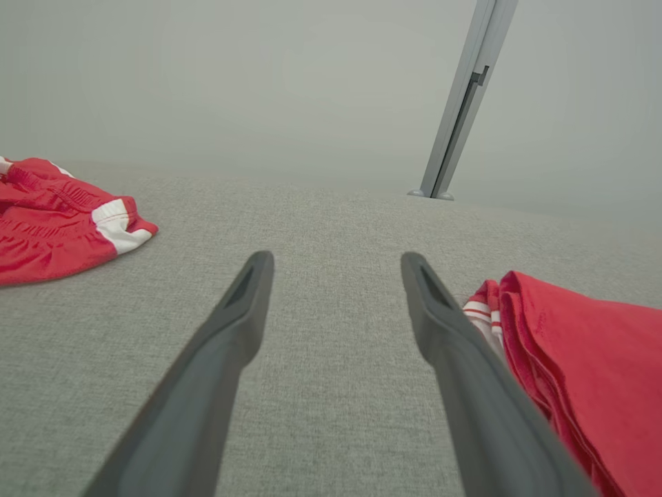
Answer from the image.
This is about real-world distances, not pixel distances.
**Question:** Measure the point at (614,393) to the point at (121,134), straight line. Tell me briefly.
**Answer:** 84.2 cm or so.

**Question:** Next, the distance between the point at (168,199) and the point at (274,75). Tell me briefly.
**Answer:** I'd say 37.5 cm.

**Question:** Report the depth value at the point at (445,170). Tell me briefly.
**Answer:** Maybe 71.3 cm.

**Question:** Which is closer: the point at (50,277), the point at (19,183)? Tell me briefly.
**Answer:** The point at (50,277) is nearer.

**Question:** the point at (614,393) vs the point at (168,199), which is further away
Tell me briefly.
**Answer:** It's the point at (168,199).

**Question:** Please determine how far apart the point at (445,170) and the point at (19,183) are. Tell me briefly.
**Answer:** Best guess: 68.2 cm.

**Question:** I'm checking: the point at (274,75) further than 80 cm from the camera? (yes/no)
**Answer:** no

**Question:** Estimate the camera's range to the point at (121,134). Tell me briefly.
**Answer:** I'd say 69.1 cm.

